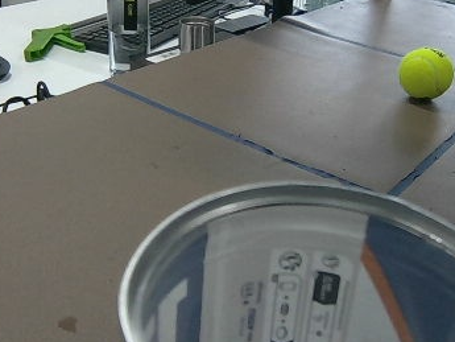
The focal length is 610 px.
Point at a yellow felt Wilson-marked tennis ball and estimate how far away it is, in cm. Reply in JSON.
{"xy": [426, 70], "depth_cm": 75.5}
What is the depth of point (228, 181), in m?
0.576
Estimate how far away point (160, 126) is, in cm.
67.1
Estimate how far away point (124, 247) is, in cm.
47.5
